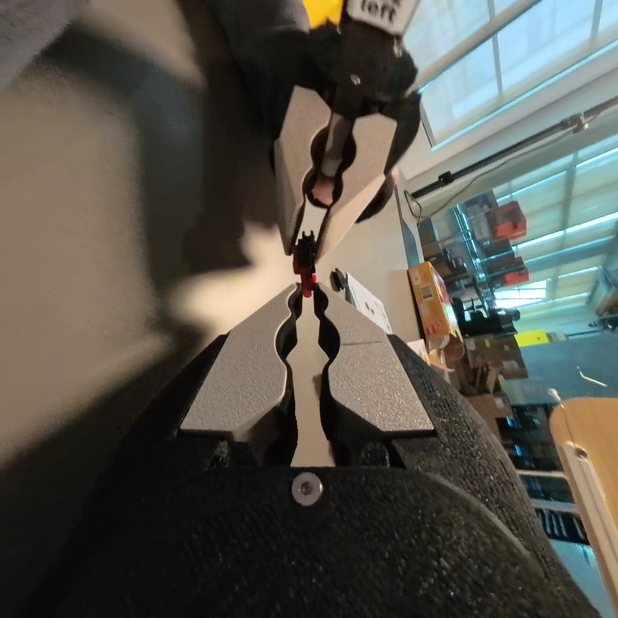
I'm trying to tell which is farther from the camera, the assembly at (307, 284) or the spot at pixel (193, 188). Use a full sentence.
Between the assembly at (307, 284) and the spot at pixel (193, 188), the one lying at greater depth is the spot at pixel (193, 188).
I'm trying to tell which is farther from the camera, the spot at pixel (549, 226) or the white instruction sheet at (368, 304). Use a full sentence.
Between the spot at pixel (549, 226) and the white instruction sheet at (368, 304), the one lying at greater depth is the spot at pixel (549, 226).
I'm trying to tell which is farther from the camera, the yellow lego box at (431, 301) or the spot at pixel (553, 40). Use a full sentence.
Between the yellow lego box at (431, 301) and the spot at pixel (553, 40), the one lying at greater depth is the spot at pixel (553, 40).
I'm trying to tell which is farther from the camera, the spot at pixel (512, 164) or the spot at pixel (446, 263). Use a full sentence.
Between the spot at pixel (512, 164) and the spot at pixel (446, 263), the one lying at greater depth is the spot at pixel (446, 263).
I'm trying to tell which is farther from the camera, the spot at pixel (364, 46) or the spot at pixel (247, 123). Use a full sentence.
Between the spot at pixel (364, 46) and the spot at pixel (247, 123), the one lying at greater depth is the spot at pixel (247, 123).
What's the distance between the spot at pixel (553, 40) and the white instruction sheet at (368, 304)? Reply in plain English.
Straight-line distance, the spot at pixel (553, 40) to the white instruction sheet at (368, 304): 3680 mm.
